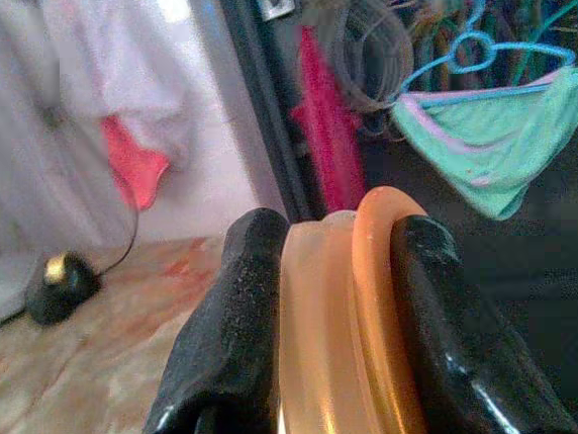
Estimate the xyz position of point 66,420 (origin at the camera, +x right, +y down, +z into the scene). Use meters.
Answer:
(-0.194, 0.177, 0.358)

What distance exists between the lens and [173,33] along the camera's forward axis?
63.6cm

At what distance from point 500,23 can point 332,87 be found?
0.795ft

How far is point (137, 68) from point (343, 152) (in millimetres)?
332

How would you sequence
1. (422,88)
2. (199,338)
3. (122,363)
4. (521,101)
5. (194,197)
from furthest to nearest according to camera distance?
(194,197) → (422,88) → (521,101) → (122,363) → (199,338)

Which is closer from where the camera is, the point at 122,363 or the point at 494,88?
the point at 122,363

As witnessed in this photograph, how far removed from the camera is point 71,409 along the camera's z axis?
0.369 metres

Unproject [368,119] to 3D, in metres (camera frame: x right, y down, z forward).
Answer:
(0.127, -0.156, 0.653)

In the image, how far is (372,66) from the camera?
0.620m

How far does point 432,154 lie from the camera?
1.833ft

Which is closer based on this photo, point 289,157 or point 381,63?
point 381,63

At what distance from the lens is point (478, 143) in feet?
1.747

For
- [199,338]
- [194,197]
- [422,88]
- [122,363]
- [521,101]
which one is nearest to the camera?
[199,338]

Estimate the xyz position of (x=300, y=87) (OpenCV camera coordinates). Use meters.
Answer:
(0.018, -0.201, 0.633)

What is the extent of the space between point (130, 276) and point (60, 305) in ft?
0.327

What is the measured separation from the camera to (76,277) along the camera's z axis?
571mm

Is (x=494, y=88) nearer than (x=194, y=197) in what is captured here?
Yes

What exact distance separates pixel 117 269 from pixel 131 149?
199mm

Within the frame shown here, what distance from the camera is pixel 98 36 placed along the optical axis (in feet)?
2.014

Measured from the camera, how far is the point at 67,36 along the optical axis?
2.077ft

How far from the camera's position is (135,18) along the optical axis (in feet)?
2.024

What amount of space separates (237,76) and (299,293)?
2.252ft

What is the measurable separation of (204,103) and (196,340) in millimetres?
659
